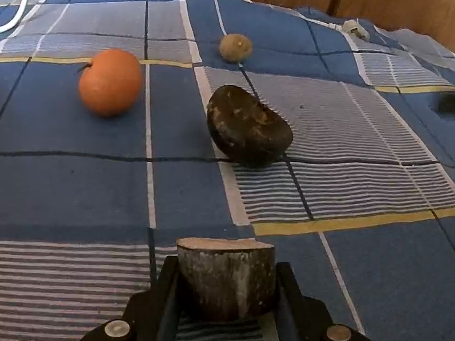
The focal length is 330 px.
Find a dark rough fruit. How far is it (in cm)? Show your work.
Location: (252, 136)
Edges: (208, 102), (281, 157)
Apparent span = √((281 - 208)² + (157 - 102)²) = 91 px
Actual span ≈ 4.7 cm
Depth = focal length × actual span / apparent span = 330 × 4.7 / 91 = 17.0 cm
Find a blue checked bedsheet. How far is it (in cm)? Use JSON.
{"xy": [46, 212], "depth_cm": 12.7}
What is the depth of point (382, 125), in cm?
24.3
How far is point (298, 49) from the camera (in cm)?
30.7
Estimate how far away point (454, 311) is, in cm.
12.7
